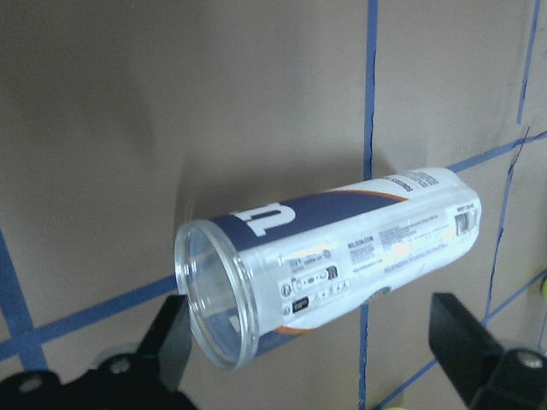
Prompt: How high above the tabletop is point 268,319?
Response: 7.2cm

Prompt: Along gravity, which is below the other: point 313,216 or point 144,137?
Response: point 144,137

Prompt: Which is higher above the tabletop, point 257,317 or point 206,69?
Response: point 257,317

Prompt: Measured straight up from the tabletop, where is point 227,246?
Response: 5.2cm

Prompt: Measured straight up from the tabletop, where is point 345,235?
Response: 6.5cm

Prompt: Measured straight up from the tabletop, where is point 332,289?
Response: 7.4cm

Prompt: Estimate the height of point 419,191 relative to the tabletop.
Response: 5.8cm

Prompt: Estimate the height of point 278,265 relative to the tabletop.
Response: 6.5cm

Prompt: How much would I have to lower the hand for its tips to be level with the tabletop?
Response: 9.8cm

